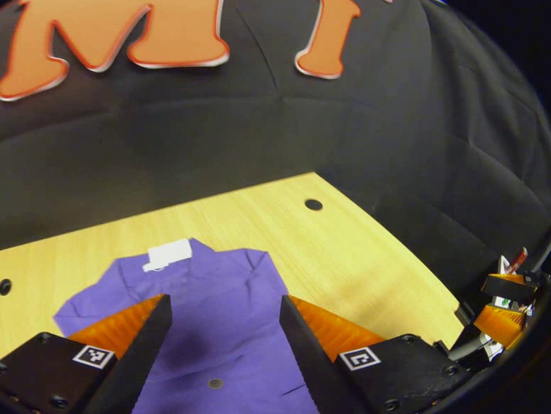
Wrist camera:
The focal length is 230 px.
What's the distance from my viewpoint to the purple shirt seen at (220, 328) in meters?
Approximately 0.327 m
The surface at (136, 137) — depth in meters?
Approximately 0.329 m
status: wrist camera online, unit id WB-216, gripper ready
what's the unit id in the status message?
WB-216
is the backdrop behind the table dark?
yes, it's a dark, black-looking backdrop.
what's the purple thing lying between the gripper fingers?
a shirt
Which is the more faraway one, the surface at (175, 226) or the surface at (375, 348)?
The surface at (175, 226)
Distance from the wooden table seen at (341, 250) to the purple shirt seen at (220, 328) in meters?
Approximately 0.342 m
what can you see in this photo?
a purple shirt on a light wooden table, black and orange gripper fingers, a dark curtain-like backdrop and big orange letters.
